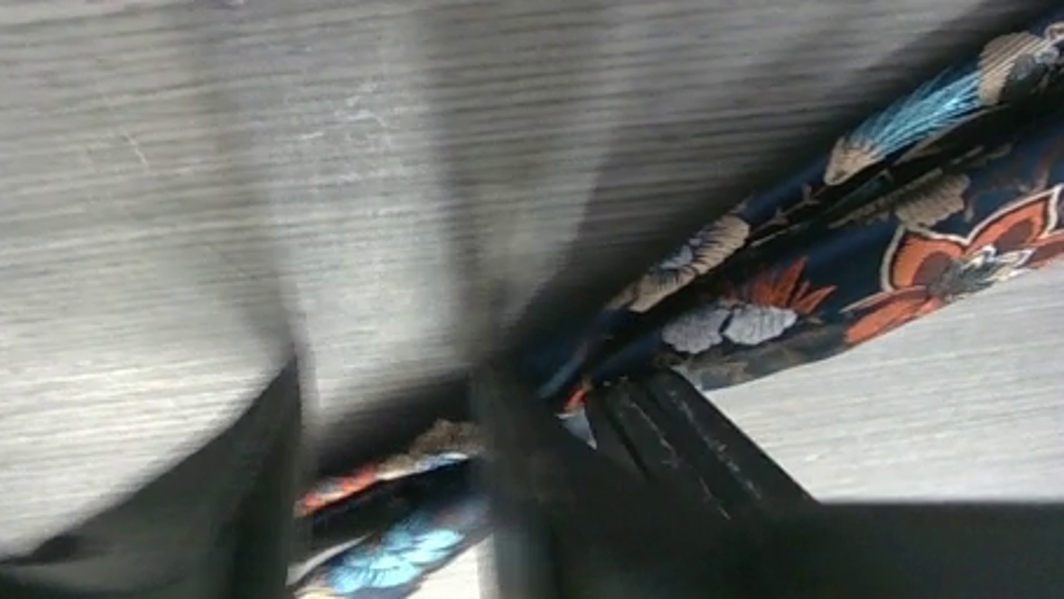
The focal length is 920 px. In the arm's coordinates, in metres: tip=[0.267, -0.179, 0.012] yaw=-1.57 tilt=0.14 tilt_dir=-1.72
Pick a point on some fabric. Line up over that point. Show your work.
Fabric: at (1018, 160)
Where the gripper would land: (398, 351)
Offset right in the picture ≈ 0.075 m
Offset up in the picture ≈ 0.049 m
Picture right, in the arm's axes = (cos(yaw), sin(yaw)) = (cos(-1.57), sin(-1.57)) = (0.001, -1.000)
Picture up, in the arm's axes = (-sin(yaw), cos(yaw)) = (1.000, 0.001)
Move = offset right × picture right + offset up × picture up = 0.075 × (0.001, -1.000) + 0.049 × (1.000, 0.001) = (0.049, -0.075) m
Goal = tip + move = (0.267, -0.179) + (0.049, -0.075) = (0.316, -0.254) m
Length of the move = √(0.049² + (-0.075)²) = 0.090 m
Lined up already (within 0.02 m)? 0.090 ≥ 0.02, so no
